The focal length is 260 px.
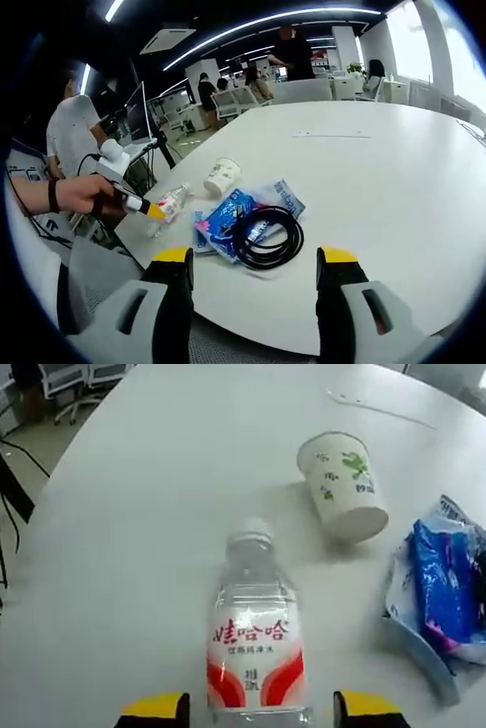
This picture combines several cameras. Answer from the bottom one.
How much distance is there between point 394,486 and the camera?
0.267 metres

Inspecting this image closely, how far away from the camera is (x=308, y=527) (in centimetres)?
22.0

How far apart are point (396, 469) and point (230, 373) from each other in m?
0.408

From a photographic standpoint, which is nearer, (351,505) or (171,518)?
(351,505)

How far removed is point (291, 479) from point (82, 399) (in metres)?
3.071

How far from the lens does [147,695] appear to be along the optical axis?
0.452 ft

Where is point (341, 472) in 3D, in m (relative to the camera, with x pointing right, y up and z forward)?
(0.073, 0.057, 0.180)

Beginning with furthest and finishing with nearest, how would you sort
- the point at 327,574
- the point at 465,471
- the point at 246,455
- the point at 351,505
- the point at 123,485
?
1. the point at 465,471
2. the point at 246,455
3. the point at 123,485
4. the point at 327,574
5. the point at 351,505

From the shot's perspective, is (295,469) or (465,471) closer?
(295,469)

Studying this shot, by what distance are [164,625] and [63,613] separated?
0.303ft

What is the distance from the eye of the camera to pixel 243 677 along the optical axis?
0.331 ft

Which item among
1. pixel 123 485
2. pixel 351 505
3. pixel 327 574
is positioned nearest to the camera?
pixel 351 505

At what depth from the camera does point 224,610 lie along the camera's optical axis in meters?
0.121

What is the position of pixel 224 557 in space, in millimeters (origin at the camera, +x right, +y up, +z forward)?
(-14, -9, 199)

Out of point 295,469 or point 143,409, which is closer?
point 295,469

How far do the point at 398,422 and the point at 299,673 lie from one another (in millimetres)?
515

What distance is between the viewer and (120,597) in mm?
176

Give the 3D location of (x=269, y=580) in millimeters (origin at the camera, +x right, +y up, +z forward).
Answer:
(14, -18, 131)

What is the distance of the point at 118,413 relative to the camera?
36.4 centimetres

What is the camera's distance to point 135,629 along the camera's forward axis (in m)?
0.163

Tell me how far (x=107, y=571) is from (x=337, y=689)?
19.5cm

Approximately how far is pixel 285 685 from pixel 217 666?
0.032 metres

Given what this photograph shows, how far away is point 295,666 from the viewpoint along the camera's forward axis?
0.103m
